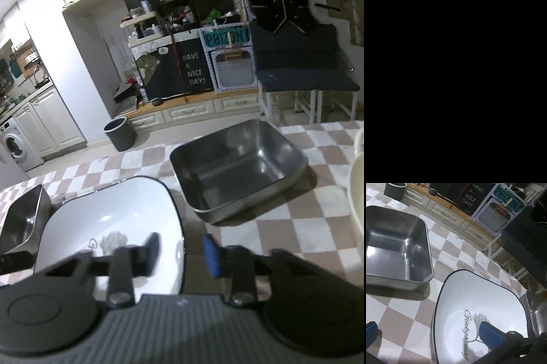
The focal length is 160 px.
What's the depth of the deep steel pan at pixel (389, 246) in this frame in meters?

0.27 meters

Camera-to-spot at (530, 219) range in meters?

1.58 meters

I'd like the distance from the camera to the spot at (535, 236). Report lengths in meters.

1.69 meters

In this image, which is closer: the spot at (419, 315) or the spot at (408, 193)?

the spot at (419, 315)

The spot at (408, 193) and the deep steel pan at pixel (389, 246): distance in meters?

1.78 meters

